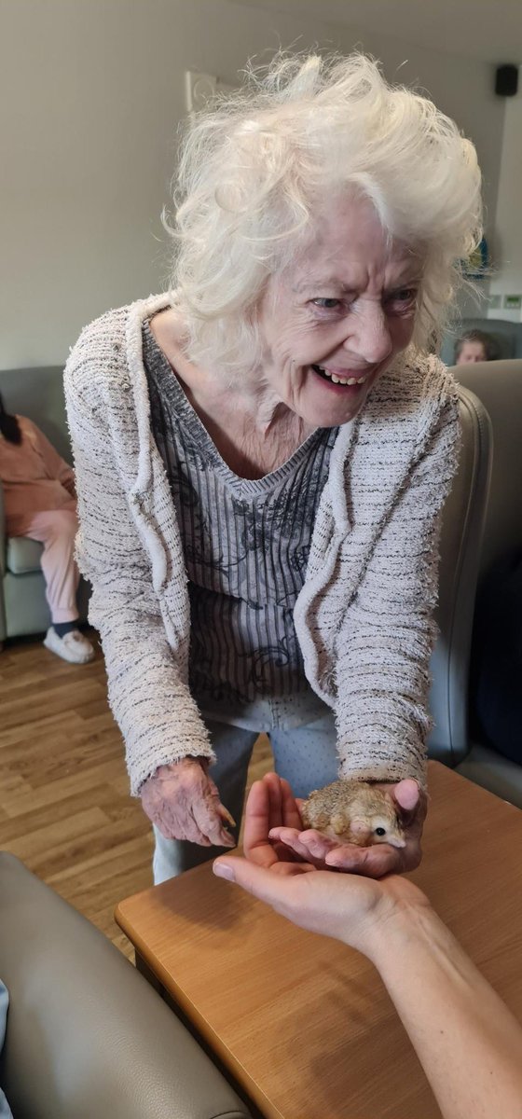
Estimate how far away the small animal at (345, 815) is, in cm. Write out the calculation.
Edges: (299, 810), (398, 815)
Real size ≈ 10.3 cm
Apparent size = √((398 - 299)² + (815 - 810)²) = 99 px
Focal length ≈ 790 px
Depth = focal length · real size / apparent size = 790 · 10.3 / 99 = 82.2 cm
